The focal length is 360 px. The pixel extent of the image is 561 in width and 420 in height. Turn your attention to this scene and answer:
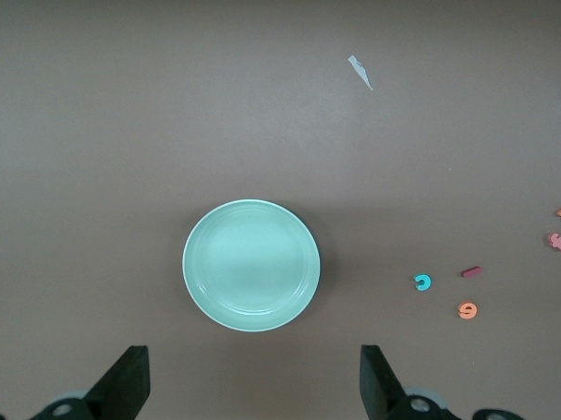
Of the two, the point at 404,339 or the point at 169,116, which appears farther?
the point at 404,339

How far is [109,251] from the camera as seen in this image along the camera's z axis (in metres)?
0.540

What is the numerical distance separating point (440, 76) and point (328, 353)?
436 mm

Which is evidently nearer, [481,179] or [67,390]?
[481,179]

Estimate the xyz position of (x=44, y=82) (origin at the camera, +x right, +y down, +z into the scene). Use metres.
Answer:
(-0.335, -0.181, 0.506)

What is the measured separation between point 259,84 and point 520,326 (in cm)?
53.1

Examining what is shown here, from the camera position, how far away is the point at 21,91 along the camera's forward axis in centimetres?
50.9

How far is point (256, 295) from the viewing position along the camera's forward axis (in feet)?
1.762

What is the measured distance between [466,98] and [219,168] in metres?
0.356

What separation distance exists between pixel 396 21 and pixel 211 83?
263 millimetres

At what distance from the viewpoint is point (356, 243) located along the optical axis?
527mm

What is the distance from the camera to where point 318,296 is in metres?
0.541

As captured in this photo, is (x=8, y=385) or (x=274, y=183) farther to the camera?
(x=8, y=385)

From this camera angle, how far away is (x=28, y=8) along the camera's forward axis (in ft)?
1.616

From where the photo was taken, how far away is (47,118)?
513 millimetres

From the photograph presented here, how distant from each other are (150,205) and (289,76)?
0.897 ft

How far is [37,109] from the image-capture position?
512mm

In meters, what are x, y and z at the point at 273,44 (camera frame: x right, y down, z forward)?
(-0.010, -0.225, 0.491)

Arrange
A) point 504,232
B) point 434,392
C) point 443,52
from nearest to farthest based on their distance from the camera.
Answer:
point 443,52 < point 504,232 < point 434,392

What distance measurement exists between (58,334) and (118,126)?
348 millimetres

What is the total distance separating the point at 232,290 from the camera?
537 mm

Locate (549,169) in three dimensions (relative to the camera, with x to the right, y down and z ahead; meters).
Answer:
(0.379, -0.057, 0.504)

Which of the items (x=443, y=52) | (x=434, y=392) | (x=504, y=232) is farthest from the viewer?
(x=434, y=392)
